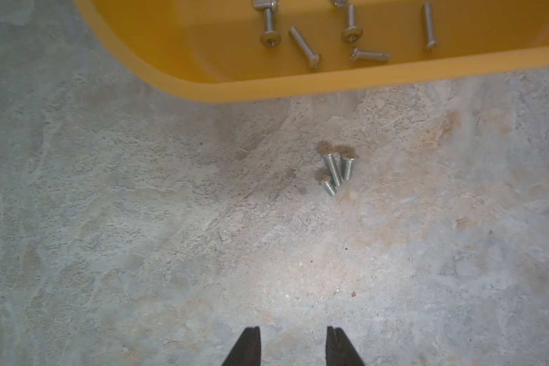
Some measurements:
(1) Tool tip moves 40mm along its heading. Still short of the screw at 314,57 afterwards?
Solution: Yes.
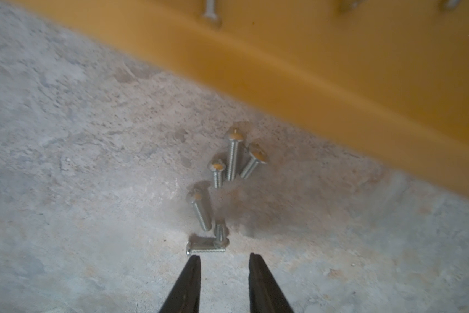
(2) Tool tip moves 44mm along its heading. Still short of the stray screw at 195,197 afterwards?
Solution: No.
